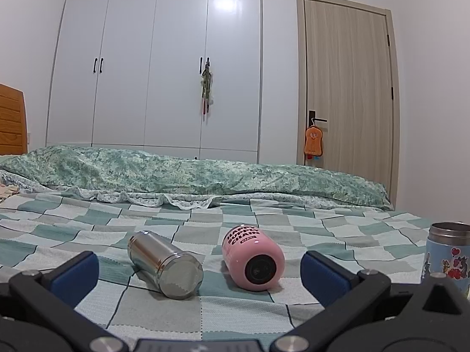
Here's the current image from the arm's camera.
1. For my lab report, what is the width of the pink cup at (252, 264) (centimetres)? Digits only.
7.9
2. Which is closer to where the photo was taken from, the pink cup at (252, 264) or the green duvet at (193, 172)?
pink cup
